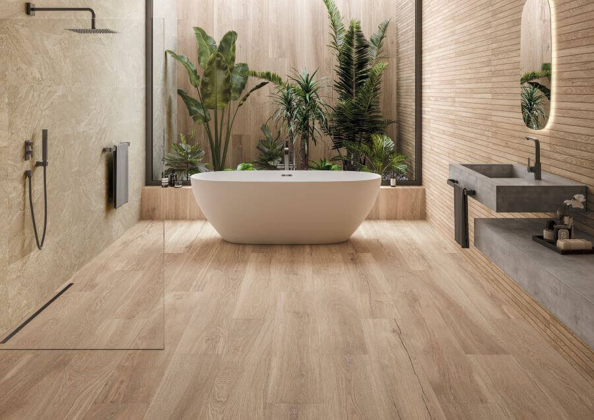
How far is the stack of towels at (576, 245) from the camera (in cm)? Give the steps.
Opposite edges: (556, 244), (592, 244)
Physical span ≈ 15.2 cm
Span in the image = 592 - 556 = 36 px
Focal length ≈ 630 px
Depth = focal length × physical span / span in the image = 630 × 15.2 / 36 = 266.0 cm
